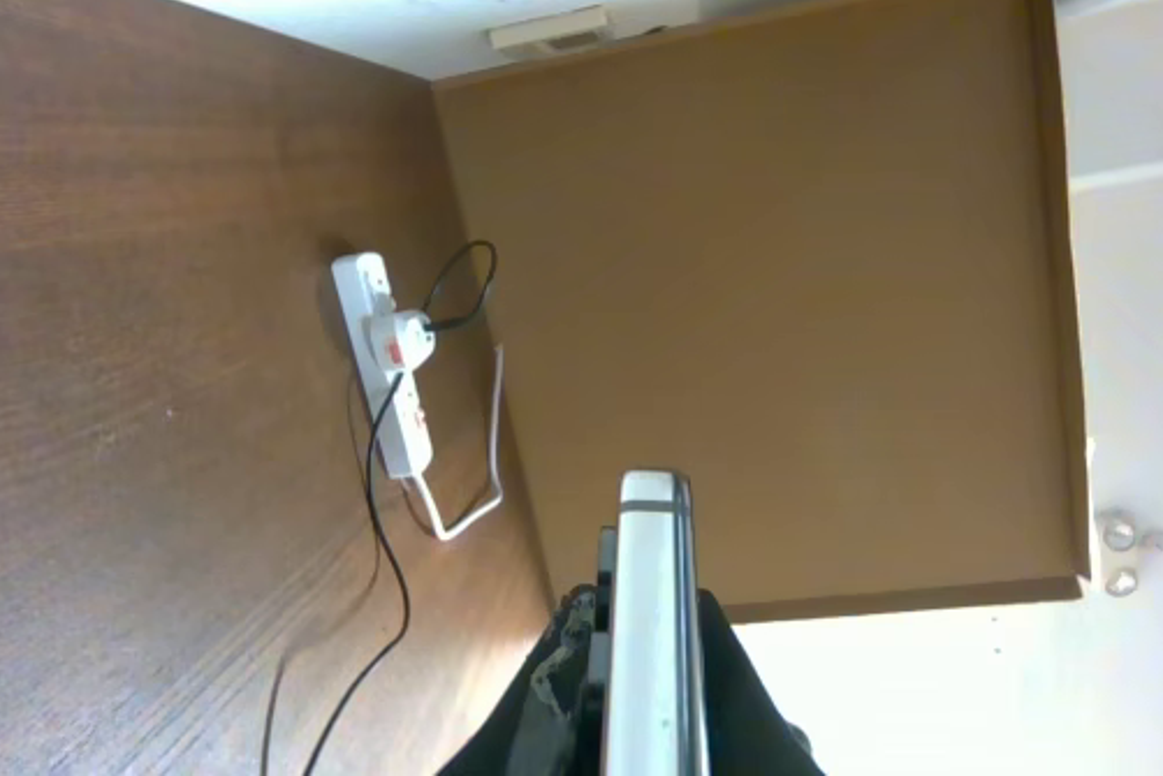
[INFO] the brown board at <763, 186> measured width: 30.1 inches
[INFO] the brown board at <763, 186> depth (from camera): 38.5 inches
